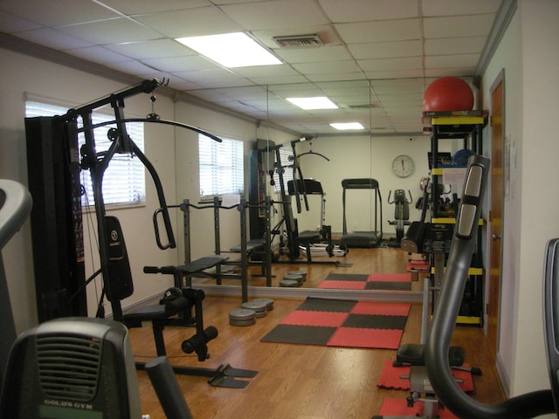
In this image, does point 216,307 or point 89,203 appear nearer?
point 89,203

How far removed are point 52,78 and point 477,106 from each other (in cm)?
386

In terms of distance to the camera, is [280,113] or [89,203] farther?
[280,113]

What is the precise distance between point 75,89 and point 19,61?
57 centimetres

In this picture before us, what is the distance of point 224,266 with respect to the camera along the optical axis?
20.6 ft

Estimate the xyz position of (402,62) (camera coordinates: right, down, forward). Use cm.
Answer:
(110, -132, 445)

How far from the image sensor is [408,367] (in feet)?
11.3

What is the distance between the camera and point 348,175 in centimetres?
563

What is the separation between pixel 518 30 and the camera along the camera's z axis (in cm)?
253

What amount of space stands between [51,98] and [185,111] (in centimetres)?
206

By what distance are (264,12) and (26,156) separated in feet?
6.48

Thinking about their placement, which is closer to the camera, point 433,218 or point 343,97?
point 433,218

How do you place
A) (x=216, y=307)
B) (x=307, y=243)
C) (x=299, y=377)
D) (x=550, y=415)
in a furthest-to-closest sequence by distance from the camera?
(x=307, y=243) → (x=216, y=307) → (x=299, y=377) → (x=550, y=415)

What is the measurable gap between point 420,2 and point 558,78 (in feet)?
3.07

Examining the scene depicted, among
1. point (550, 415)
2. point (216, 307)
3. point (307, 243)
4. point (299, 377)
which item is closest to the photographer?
point (550, 415)

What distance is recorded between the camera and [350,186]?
5.66 m

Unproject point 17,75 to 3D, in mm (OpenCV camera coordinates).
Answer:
(-1895, -968, 3570)

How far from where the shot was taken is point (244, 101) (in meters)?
5.93

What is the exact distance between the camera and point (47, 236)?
10.4 feet

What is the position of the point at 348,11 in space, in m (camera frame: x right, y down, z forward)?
(0.42, -1.22, 3.04)

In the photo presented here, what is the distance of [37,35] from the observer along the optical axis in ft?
11.4

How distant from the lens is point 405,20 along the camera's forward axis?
322cm

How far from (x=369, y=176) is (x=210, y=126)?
205 centimetres
